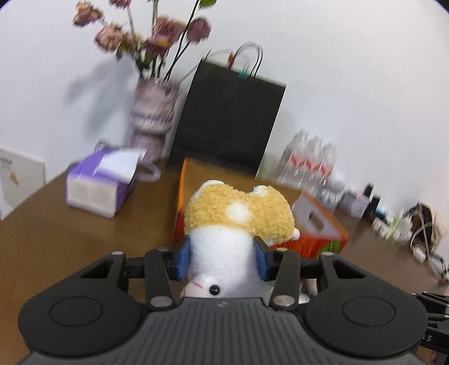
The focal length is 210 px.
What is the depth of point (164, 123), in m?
0.55
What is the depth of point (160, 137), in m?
0.58
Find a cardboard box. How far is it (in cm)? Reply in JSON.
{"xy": [195, 173], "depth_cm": 48.7}
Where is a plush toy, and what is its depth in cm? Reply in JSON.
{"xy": [223, 219], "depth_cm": 14.7}
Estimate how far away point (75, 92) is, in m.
0.56
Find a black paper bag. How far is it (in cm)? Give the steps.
Location: (229, 113)
Edge pixels: (182, 111), (268, 138)
Size in the image = sqrt((268 - 182)^2 + (138 - 111)^2) = 90 px
Physical size: about 24.8 cm
Distance from the camera = focal length * physical size / size in the image = 210 * 24.8 / 90 = 57.9 cm
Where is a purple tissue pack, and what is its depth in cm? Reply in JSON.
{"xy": [94, 191], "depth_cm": 29.6}
